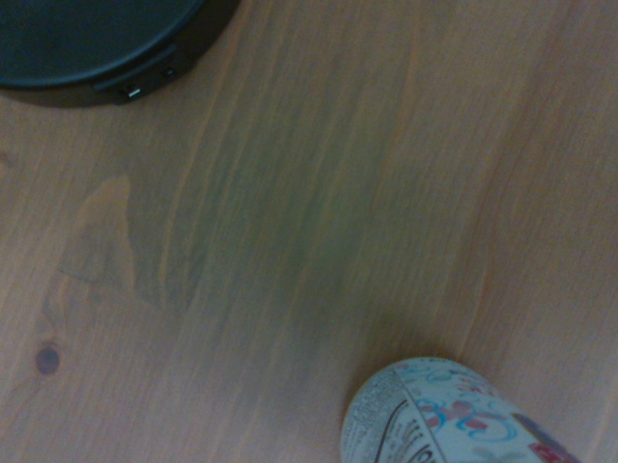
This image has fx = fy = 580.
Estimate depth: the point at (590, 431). around 21.8cm
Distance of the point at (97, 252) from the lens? around 21.6cm
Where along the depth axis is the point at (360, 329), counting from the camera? around 21.8cm
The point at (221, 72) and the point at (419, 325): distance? around 11.9cm
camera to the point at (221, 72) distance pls around 21.6cm
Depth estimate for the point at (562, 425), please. around 21.8cm
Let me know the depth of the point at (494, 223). around 21.8cm
